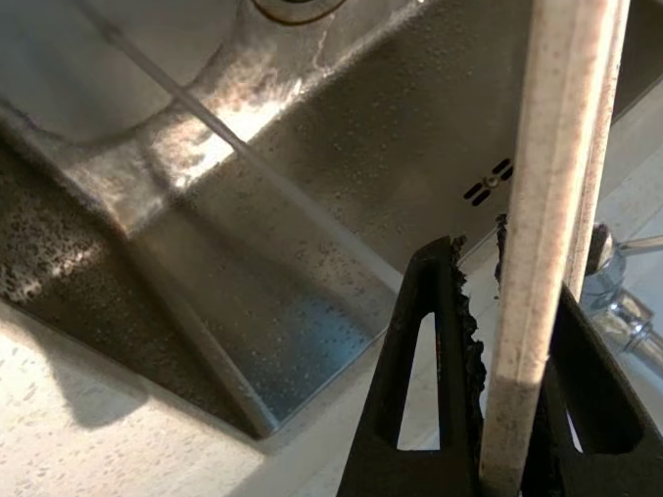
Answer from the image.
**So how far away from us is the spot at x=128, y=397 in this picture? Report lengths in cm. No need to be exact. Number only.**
26

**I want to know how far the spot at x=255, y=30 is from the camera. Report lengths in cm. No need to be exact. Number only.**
46

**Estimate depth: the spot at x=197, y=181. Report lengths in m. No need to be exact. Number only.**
0.51

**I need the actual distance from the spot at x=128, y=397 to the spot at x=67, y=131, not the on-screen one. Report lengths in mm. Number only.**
220

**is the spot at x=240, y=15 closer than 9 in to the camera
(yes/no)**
No.

